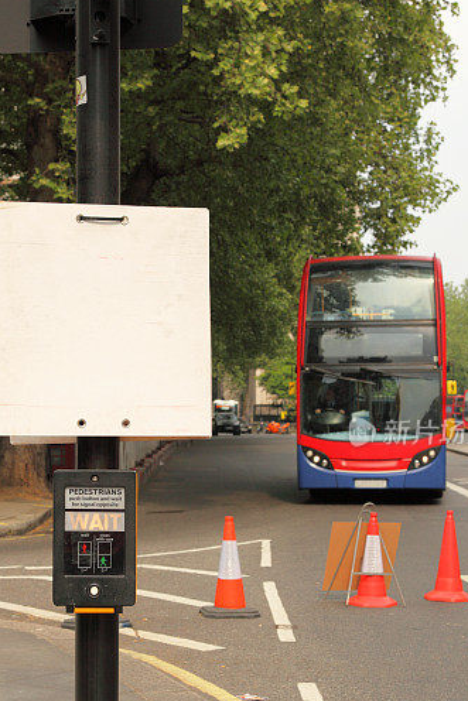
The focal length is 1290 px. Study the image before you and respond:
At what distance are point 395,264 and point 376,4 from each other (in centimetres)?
562

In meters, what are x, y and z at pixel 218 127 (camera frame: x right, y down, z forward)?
(-0.26, -3.60, 21.22)

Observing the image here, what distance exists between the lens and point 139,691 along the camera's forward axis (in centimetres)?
749

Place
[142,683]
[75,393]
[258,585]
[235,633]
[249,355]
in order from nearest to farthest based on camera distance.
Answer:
[75,393]
[142,683]
[235,633]
[258,585]
[249,355]

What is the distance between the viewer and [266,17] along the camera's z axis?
21292 millimetres

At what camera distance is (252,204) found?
26.4 meters

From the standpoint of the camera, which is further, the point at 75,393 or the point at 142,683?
the point at 142,683

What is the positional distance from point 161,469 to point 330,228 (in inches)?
423

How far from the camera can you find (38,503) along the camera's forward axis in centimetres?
2157

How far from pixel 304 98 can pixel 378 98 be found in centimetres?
402

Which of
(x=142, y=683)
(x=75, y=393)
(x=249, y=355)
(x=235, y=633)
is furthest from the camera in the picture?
(x=249, y=355)

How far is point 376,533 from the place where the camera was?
36.9ft

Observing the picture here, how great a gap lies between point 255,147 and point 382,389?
5.02 m

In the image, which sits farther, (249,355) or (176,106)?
(249,355)

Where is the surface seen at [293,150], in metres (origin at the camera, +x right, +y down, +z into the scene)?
(1.06, -3.56, 23.42)

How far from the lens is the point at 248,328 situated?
164 ft

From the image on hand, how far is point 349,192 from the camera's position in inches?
1031

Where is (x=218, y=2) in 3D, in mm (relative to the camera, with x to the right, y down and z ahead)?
(-235, -5133, 19453)

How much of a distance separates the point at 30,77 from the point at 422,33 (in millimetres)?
8504

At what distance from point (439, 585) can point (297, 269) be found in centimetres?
2891

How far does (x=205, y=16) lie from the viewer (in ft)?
66.1

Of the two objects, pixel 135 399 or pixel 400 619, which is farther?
pixel 400 619

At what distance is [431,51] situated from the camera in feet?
92.2
